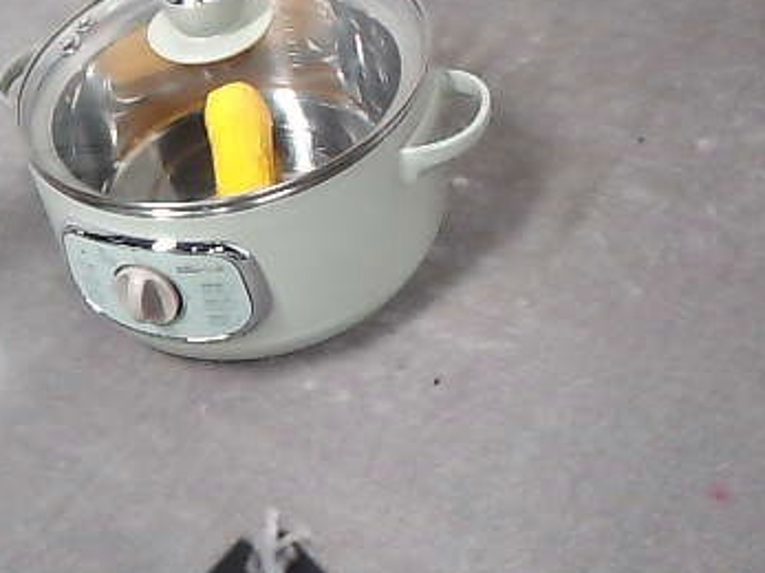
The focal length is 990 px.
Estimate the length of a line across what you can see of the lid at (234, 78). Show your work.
Physical size ≈ 23.0 cm
Edges: (21, 119), (427, 43)
Size in pixels = √((427 − 21)² + (119 − 43)²) = 413 px
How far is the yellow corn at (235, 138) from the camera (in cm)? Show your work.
Physical size ≈ 3.8 cm
Edges: (210, 143), (271, 133)
Size in pixels = √((271 − 210)² + (143 − 133)²) = 62 px
Distance from the camera = focal length × physical size ÷ size in pixels = 990 × 3.8 ÷ 62 = 60.7 cm
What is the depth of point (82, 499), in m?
0.560
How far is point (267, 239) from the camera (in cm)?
50.2
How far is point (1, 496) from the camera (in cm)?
57.0
